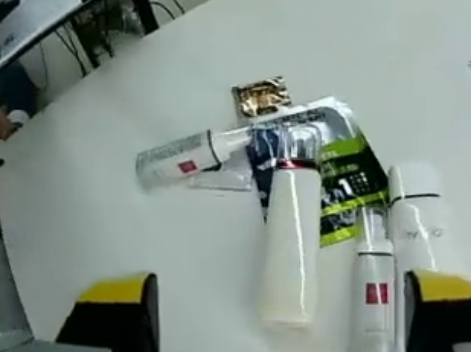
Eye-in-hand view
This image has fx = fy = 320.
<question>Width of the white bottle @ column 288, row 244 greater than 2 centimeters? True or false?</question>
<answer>true</answer>
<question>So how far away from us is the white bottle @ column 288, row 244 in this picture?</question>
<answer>21.1 centimeters</answer>
